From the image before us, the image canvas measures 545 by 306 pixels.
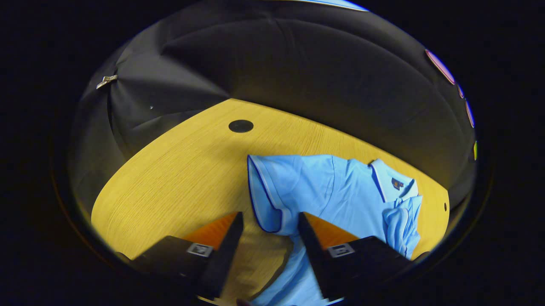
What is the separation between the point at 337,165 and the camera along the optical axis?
0.211m

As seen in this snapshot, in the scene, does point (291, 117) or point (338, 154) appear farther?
point (291, 117)

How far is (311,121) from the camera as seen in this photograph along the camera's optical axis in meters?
0.312

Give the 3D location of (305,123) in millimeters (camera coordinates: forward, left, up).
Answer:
(297, -76, 83)

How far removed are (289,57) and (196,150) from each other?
0.252 meters

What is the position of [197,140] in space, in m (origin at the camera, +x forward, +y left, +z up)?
(0.212, 0.130, 0.031)

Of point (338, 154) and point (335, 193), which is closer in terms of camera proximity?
point (335, 193)

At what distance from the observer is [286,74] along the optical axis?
22.9cm

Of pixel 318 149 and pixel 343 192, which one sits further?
pixel 318 149

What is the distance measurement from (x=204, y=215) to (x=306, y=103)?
0.303m

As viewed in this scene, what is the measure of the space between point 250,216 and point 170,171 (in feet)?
0.441

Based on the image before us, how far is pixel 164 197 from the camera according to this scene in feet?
0.411

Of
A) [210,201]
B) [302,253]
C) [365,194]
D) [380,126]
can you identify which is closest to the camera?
[302,253]

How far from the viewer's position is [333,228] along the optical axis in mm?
92

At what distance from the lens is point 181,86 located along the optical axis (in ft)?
0.954

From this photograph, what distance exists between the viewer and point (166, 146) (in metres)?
0.189

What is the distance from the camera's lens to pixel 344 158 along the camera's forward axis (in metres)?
0.231

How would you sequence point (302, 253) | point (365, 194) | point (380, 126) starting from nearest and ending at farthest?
point (302, 253) → point (365, 194) → point (380, 126)

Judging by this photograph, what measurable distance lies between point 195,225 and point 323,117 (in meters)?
0.333

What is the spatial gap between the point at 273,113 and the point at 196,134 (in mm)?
185

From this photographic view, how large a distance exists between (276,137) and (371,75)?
0.746 feet

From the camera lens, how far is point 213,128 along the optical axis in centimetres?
24.1

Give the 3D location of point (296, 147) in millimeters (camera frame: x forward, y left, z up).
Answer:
(232, -43, 16)
